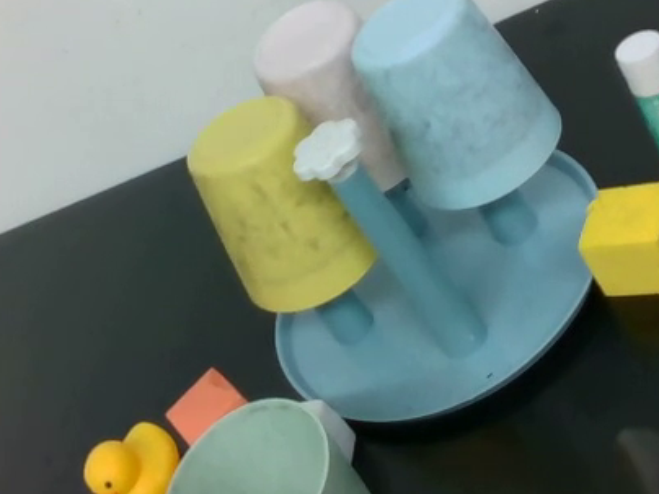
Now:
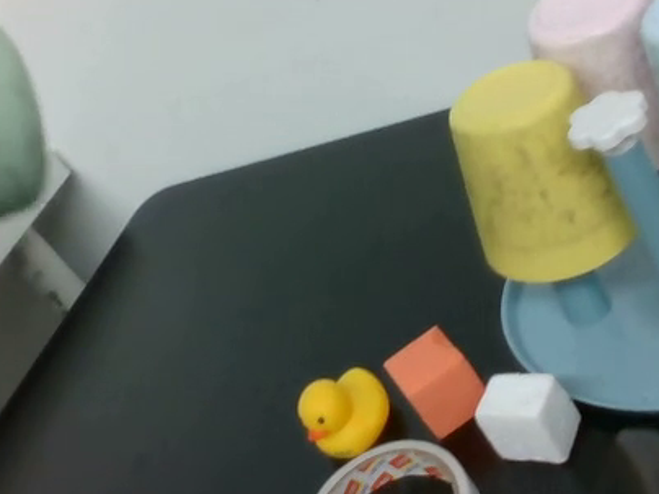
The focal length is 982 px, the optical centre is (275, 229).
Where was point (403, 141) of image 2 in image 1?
[171, 183]
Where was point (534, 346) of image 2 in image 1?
[308, 372]
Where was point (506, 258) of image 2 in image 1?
[263, 292]
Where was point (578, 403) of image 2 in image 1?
[350, 422]
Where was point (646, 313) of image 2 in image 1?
[404, 324]
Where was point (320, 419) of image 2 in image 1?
[107, 484]
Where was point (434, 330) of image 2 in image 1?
[211, 372]
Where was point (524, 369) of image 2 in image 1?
[300, 396]
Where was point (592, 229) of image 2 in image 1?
[337, 252]
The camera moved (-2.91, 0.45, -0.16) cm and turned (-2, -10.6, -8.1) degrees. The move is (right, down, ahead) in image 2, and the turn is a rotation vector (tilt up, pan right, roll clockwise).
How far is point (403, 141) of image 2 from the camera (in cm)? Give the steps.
Same point in image 1: (171, 183)
Lens distortion: small
With the camera's turn undone = (171, 183) rotated by (2, 10.6, 8.1) degrees = (363, 147)
Parallax in x = 363 - 403 = -40 px
Pixels from centre = 363 - 275 = 88 px
Depth = (focal length * move right - pixels from centre * move ahead) / parallax = (982 * (-2.91) - 88 * (-0.16)) / (-40) = (-2857.62 - (-14.08)) / (-40) = -2843.54 / (-40) = 71.1 cm
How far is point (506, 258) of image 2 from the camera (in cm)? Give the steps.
Same point in image 1: (263, 292)
Lens distortion: small
With the camera's turn undone = (263, 292) rotated by (2, 10.6, 8.1) degrees = (439, 269)
Parallax in x = 439 - 506 = -67 px
Pixels from centre = 439 - 275 = 164 px
Depth = (focal length * move right - pixels from centre * move ahead) / parallax = (982 * (-2.91) - 164 * (-0.16)) / (-67) = (-2857.62 - (-26.24)) / (-67) = -2831.38 / (-67) = 42.3 cm
